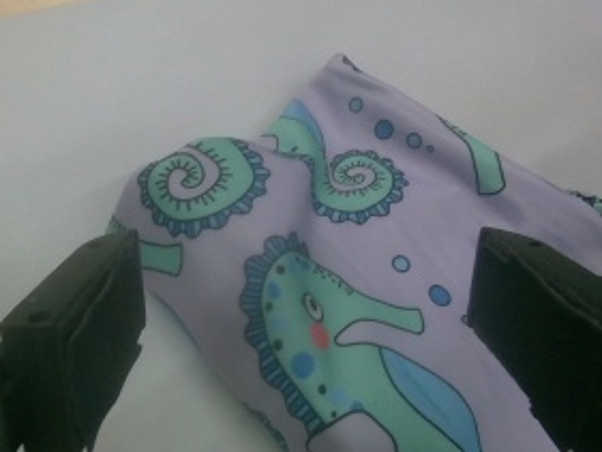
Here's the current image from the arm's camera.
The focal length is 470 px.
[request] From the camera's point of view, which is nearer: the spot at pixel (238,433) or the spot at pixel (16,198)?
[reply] spot at pixel (238,433)
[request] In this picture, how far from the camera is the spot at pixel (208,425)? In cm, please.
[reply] 13.8
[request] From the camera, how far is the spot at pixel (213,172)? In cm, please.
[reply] 14.5
